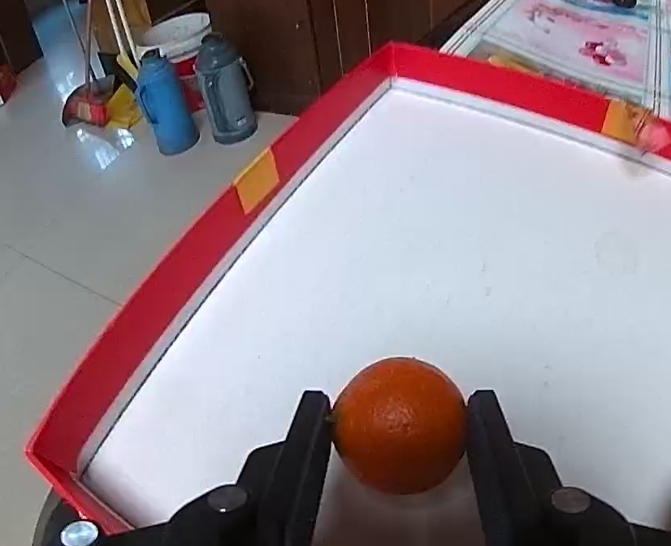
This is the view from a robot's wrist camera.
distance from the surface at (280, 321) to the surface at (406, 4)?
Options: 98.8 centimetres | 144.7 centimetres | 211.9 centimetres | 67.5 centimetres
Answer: 144.7 centimetres
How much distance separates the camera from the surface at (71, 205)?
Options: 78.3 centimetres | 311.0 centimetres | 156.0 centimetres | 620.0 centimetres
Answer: 156.0 centimetres
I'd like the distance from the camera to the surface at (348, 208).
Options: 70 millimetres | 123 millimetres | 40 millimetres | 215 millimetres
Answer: 215 millimetres
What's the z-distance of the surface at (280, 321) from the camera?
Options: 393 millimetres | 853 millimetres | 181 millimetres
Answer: 181 millimetres
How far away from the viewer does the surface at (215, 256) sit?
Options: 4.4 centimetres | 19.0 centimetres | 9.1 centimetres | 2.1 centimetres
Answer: 19.0 centimetres
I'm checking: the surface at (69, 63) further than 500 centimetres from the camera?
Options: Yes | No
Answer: No
